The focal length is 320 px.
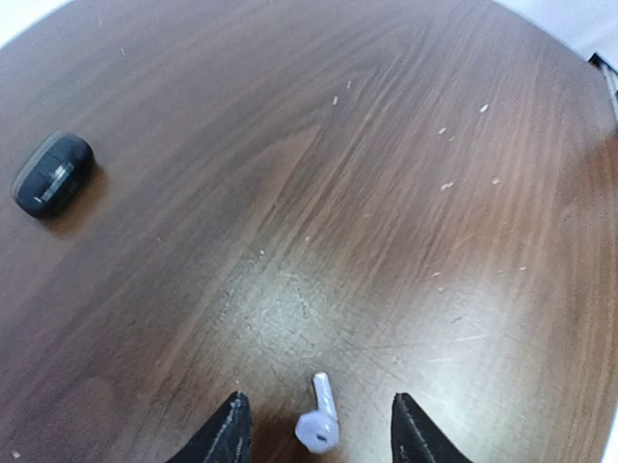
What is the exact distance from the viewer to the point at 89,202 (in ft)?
0.50

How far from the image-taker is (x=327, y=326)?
0.14m

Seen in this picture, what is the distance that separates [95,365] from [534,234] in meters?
0.26

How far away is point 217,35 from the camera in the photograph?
22.8cm

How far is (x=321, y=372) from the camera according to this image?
13.2 cm

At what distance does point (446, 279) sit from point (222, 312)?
0.11 meters

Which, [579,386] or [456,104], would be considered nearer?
[579,386]

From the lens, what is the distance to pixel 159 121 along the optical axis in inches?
7.11

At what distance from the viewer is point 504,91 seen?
0.24m

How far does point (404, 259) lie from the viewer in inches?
6.26

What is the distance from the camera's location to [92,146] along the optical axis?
0.551ft

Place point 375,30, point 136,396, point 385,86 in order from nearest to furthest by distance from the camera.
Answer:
point 136,396 < point 385,86 < point 375,30

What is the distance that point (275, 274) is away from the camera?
148 mm

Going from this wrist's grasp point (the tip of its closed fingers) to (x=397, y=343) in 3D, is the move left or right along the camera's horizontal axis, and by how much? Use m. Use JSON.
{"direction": "right", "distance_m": 0.035}

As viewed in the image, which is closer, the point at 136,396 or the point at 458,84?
the point at 136,396

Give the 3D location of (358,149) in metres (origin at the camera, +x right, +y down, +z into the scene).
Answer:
(0.024, -0.054, 0.186)

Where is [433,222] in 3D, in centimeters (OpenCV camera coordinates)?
(6.3, -1.0, 17.1)

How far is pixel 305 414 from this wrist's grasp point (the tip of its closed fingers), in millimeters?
36

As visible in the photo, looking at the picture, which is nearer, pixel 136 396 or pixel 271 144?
pixel 136 396

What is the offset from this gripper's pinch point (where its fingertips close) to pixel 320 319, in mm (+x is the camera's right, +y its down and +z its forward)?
(0, -18, 49)

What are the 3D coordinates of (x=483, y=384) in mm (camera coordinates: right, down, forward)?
(81, 70, 135)

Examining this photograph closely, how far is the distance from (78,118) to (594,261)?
0.38 m

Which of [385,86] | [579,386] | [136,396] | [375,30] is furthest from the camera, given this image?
[375,30]

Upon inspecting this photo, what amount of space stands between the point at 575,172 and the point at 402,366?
0.742ft

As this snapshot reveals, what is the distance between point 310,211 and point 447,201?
0.08m

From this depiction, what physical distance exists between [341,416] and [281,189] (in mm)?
114

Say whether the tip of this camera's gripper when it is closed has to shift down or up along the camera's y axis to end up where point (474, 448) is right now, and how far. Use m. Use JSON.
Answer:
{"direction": "down", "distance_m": 0.046}
